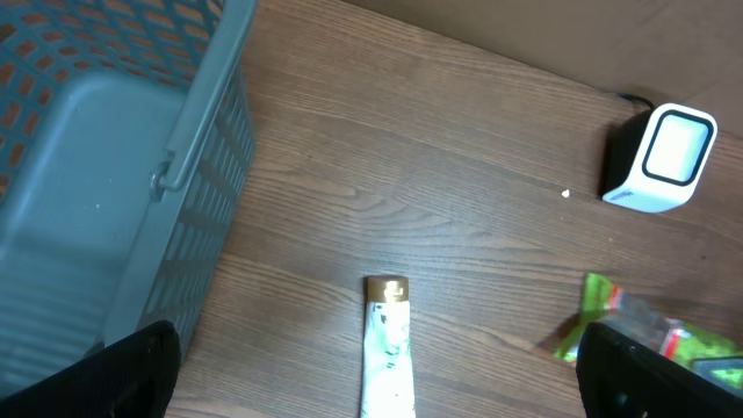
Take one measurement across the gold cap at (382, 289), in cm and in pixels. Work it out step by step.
Physical span ≈ 4.7 cm
Edge pixels: (367, 289), (408, 289)
Span in pixels = 408 - 367 = 41 px
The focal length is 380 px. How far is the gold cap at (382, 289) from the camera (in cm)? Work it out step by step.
Depth = focal length · physical span / span in pixels = 380 · 4.7 / 41 = 43.6 cm
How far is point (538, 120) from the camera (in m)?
0.532
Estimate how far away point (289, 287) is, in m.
0.453
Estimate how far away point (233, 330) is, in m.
0.438
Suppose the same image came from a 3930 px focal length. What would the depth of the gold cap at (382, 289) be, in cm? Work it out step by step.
Depth = focal length · physical span / span in pixels = 3930 · 4.7 / 41 = 450.5 cm
